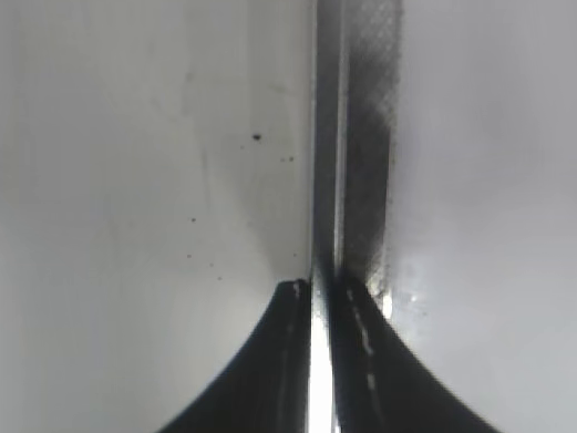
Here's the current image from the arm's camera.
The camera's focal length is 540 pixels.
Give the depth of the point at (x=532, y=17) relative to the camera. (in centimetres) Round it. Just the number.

10

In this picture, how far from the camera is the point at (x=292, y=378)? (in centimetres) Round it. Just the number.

8

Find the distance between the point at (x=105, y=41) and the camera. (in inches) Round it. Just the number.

4

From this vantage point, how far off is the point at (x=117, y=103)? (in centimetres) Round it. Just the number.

11

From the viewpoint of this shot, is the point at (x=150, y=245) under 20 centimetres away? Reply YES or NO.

YES

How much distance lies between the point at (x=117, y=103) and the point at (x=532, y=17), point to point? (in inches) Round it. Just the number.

3

